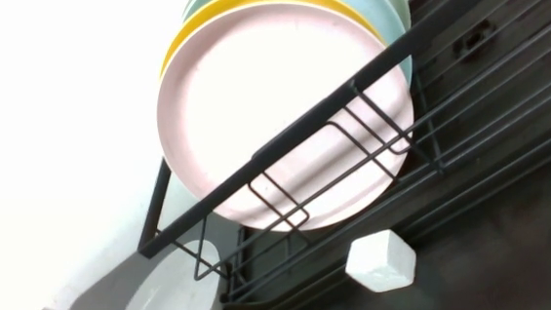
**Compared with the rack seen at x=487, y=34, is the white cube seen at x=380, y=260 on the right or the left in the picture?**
Left.

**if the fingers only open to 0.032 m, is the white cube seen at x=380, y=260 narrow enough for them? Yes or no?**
No.

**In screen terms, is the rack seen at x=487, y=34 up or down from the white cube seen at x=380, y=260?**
Up.

